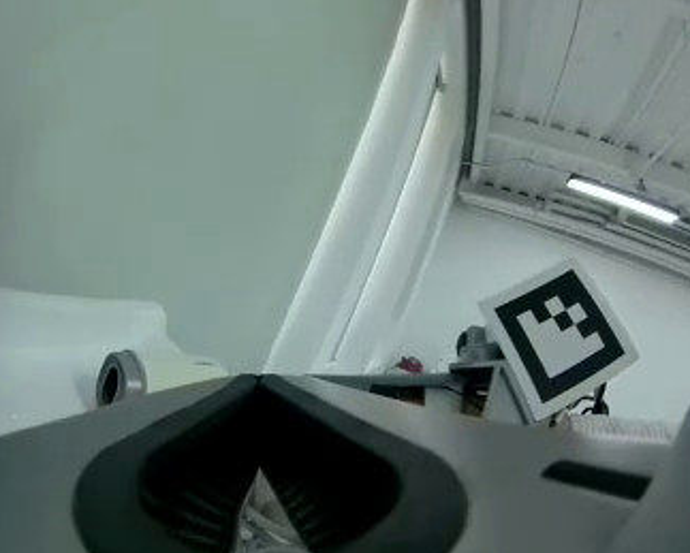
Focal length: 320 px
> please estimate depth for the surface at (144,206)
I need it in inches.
18.1
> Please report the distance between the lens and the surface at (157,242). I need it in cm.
51.7
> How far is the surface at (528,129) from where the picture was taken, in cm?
246.8
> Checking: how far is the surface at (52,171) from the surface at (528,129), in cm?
308.8
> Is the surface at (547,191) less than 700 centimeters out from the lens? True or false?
true
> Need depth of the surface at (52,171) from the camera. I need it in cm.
29.6
